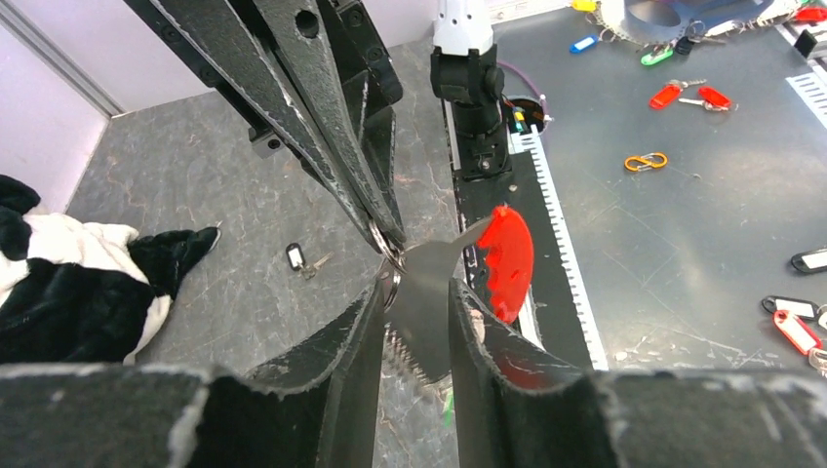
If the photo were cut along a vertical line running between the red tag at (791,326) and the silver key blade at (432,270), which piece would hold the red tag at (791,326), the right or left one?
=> right
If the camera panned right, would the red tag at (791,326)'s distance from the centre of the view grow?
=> no
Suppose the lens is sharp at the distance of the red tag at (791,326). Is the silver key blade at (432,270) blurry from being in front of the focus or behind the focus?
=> in front of the focus
